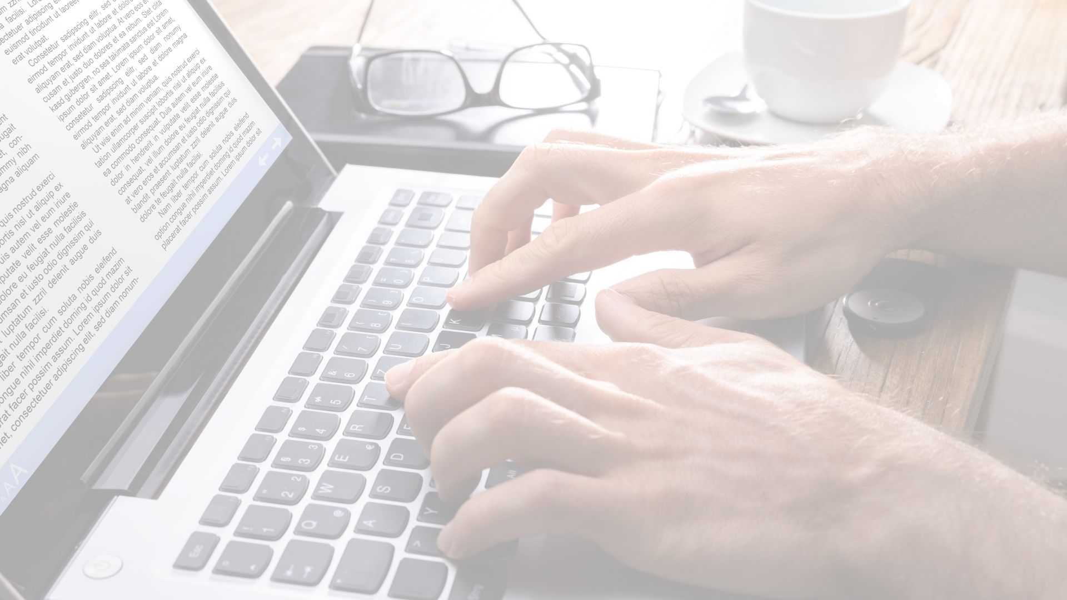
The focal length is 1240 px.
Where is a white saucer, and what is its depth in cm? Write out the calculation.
Position in the image: (765, 127)
Edges: (682, 108), (951, 104)
Span in pixels = sqrt((951 - 682)^2 + (108 - 104)^2) = 269 px
True span: about 15.1 cm
Depth = focal length * true span / span in pixels = 1240 * 15.1 / 269 = 69.6 cm
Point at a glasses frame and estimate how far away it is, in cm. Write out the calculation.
Position in the image: (470, 92)
Edges: (353, 85), (599, 79)
Span in pixels = sqrt((599 - 353)^2 + (85 - 79)^2) = 246 px
True span: about 14.2 cm
Depth = focal length * true span / span in pixels = 1240 * 14.2 / 246 = 71.6 cm
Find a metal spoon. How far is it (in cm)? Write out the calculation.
Position in the image: (736, 103)
Edges: (702, 103), (765, 103)
Span in pixels = 765 - 702 = 63 px
True span: about 3.6 cm
Depth = focal length * true span / span in pixels = 1240 * 3.6 / 63 = 70.9 cm
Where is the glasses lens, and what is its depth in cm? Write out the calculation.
Position in the image: (415, 83)
Edges: (367, 82), (465, 86)
Span in pixels = sqrt((465 - 367)^2 + (86 - 82)^2) = 98 px
True span: about 5.9 cm
Depth = focal length * true span / span in pixels = 1240 * 5.9 / 98 = 74.7 cm
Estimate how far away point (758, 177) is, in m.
0.576
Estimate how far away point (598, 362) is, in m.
0.517
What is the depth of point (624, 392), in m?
0.507
